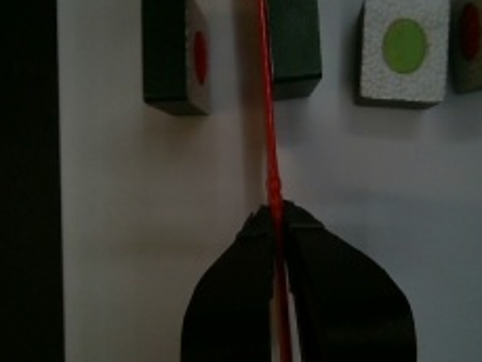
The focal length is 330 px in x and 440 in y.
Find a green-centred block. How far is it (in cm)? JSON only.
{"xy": [407, 45], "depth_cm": 12.6}
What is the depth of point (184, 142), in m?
0.15
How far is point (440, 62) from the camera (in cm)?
12.7
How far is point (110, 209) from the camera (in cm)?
15.8
